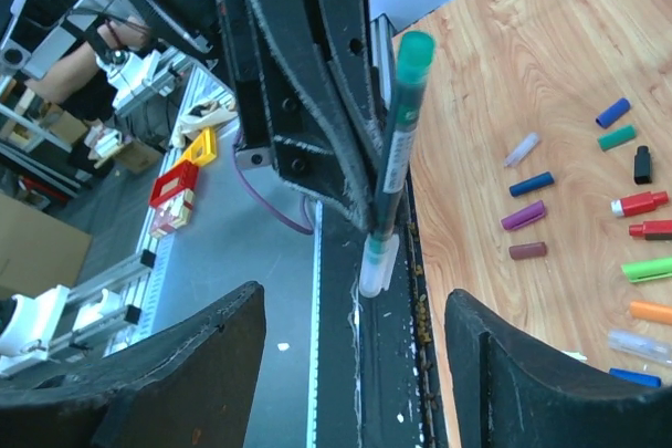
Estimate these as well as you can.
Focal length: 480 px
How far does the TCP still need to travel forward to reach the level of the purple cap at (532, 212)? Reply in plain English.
Along where the gripper points, the separation between its tips and the purple cap at (532, 212) is 21.5cm.
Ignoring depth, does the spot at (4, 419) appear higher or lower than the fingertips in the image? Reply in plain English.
In the image, the spot at (4, 419) appears lower than the fingertips.
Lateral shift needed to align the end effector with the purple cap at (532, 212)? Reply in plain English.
To be in line with the purple cap at (532, 212), the fingertips should slide 15.1cm right.
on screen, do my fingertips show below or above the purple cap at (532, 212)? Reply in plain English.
The fingertips appear below the purple cap at (532, 212) in the picture.
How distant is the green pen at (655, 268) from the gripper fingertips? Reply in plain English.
Distance from the fingertips to the green pen at (655, 268): 29.6cm.
